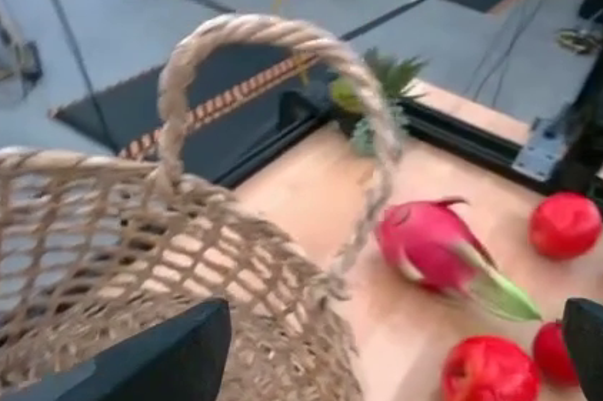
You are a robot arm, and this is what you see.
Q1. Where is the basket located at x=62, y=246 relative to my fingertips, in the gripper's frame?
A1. left by 23.0 cm, then down by 6.5 cm, then forward by 22.6 cm

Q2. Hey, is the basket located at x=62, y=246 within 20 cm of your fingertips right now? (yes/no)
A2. no

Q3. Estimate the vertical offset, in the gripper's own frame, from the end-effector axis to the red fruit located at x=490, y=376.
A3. down by 17.4 cm

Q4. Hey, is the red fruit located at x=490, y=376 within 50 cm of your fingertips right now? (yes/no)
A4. yes

